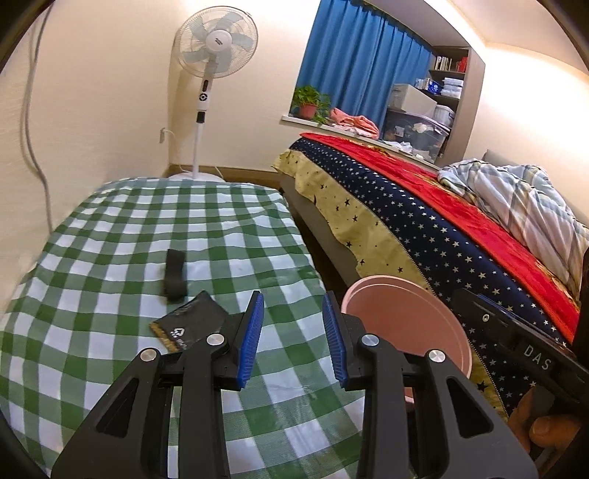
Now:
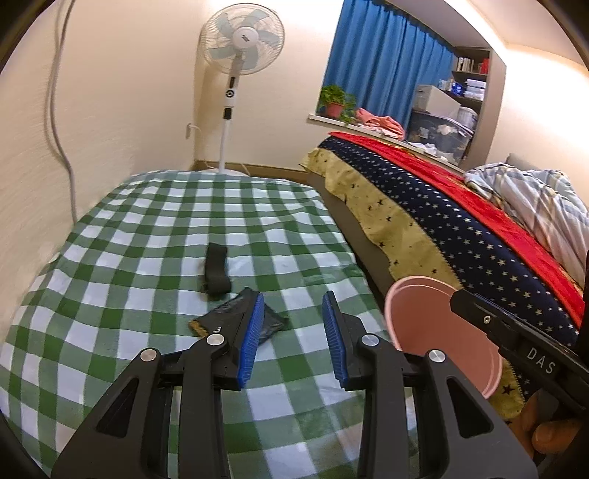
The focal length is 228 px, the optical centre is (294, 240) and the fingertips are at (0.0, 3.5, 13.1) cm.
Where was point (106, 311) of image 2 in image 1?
[78, 315]
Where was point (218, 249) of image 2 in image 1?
[177, 255]
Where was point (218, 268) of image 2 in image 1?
[175, 272]
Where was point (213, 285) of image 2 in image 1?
[171, 289]
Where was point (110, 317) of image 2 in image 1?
[82, 321]
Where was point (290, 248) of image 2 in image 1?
[247, 252]
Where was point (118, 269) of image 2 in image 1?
[89, 276]
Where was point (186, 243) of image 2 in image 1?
[150, 250]
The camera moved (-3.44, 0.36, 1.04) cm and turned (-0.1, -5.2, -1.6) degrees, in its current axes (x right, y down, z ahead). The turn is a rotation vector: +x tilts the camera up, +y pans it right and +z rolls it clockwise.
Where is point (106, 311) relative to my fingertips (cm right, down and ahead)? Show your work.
Match in image 1: (78, 315)
Lens distortion: too large to triangulate
Depth by eye: about 17.0 cm
Right of the camera: about -19.9 cm
Down from the camera: about 7.5 cm
Offset = (right, down, depth) - fingertips = (-19.9, 7.5, 17.0) - (0.0, 3.5, 13.1) = (-19.9, 4.0, 3.9) cm
Between the fingers? no
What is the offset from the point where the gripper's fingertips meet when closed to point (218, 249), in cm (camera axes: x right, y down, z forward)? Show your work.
Match in image 1: (177, 255)
Lens distortion: too large to triangulate
Depth by eye: about 26.2 cm
Right of the camera: about -9.1 cm
Down from the camera: about 1.1 cm
Offset = (right, down, depth) - fingertips = (-9.1, 1.1, 26.2) - (0.0, 3.5, 13.1) = (-9.1, -2.4, 13.1) cm
Between the fingers? no
